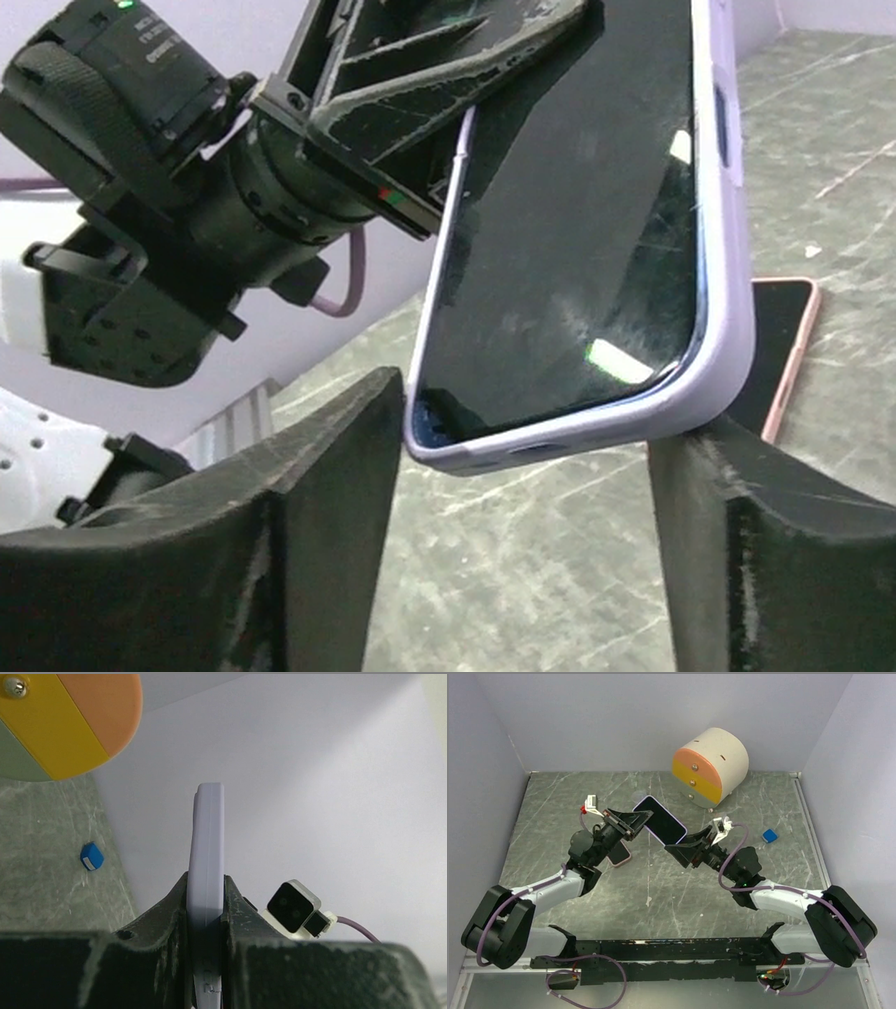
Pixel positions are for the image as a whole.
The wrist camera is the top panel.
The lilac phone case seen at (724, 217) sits 0.059 m from the gripper's fingertips.
